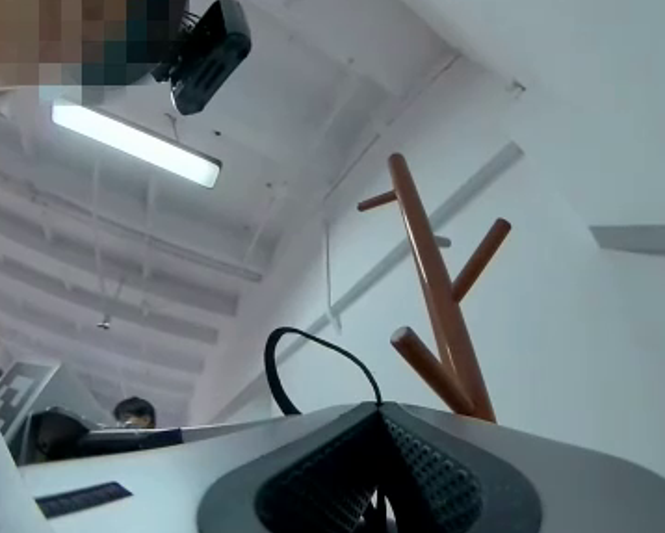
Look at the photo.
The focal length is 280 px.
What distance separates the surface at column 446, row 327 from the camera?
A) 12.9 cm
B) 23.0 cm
B) 23.0 cm
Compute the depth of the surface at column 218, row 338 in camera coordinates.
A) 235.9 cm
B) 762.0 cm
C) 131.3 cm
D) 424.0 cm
D) 424.0 cm
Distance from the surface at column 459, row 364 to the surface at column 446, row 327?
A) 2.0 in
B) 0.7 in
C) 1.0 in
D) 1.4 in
D) 1.4 in
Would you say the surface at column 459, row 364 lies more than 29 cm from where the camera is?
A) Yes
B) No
B) No
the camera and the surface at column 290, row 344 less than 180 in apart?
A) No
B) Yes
B) Yes
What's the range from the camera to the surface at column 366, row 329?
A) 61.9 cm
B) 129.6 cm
B) 129.6 cm
